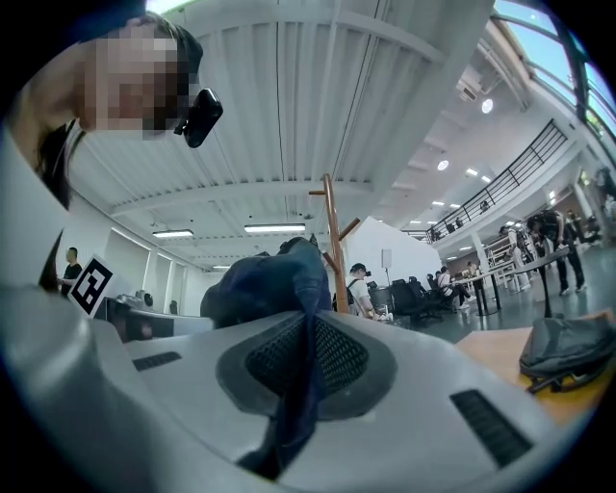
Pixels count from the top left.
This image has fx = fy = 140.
how far behind the spot at (242, 115), depth-wise, is the spot at (226, 155) in m? Roughly is fine. Answer: approximately 0.4 meters
What is the distance between the camera and the spot at (397, 308) in m? Roughly is fine. Answer: approximately 3.0 meters
Does the spot at (300, 146) sit beyond the 0.8 meters mark from the camera? Yes or no? Answer: yes
Check which of the spot at (278, 142) and the spot at (300, 109) is farther from the camera. Answer: the spot at (278, 142)
Could you estimate how far the spot at (378, 256) is from the camera in m? Roughly is fine. Answer: approximately 3.5 meters
